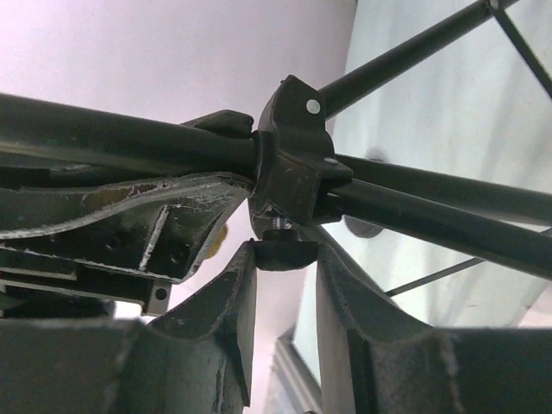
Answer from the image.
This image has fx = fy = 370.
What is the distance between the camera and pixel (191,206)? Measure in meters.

0.156 meters

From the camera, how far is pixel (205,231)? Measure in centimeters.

17.1 centimeters

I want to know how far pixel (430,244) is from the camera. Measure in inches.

16.0 inches

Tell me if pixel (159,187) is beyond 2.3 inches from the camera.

Yes

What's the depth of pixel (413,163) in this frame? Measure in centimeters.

44.9 centimeters

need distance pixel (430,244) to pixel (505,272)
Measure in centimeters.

9.7 centimeters

